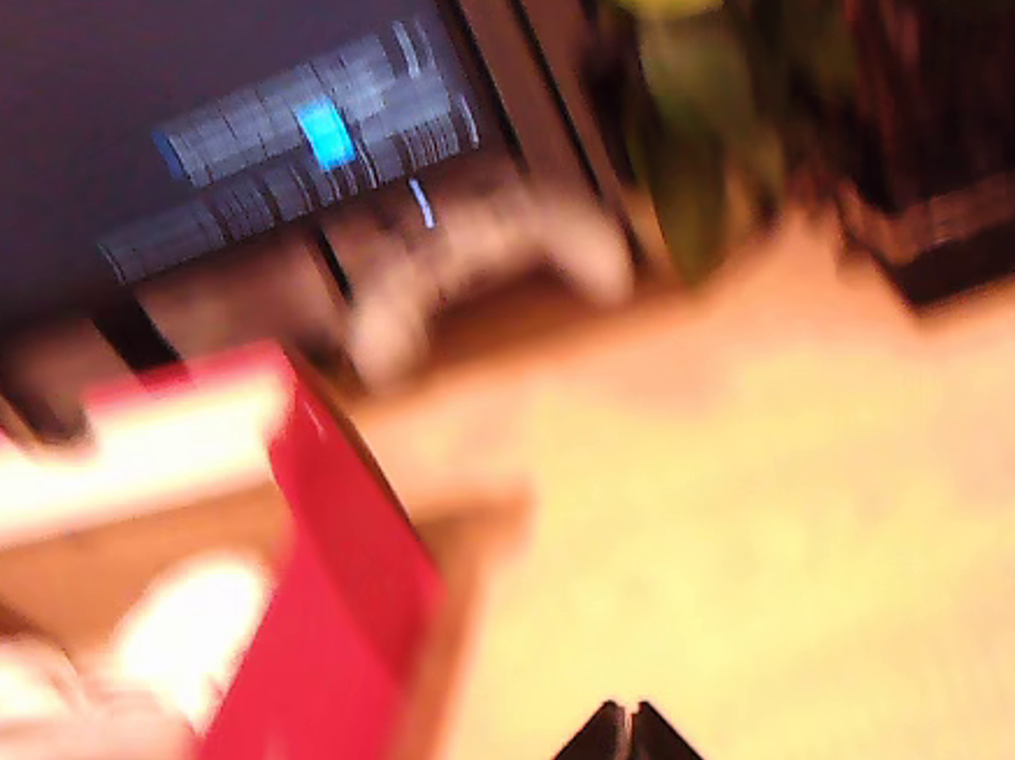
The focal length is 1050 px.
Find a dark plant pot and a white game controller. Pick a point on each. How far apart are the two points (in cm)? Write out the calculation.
Dark plant pot: pixel (965, 238), depth ≈ 39.4 cm
White game controller: pixel (481, 238), depth ≈ 54.3 cm
Difference in the image plane ≈ 20.1 cm
Depth difference = 54.3 - 39.4 = 14.9 cm
Distance = sqrt(difference in the image plane^2 + depth difference^2) = sqrt(20.1^2 + 14.9^2) = 25.0 cm
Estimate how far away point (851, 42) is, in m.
0.393
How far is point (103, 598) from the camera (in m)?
0.449
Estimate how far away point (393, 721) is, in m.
0.363
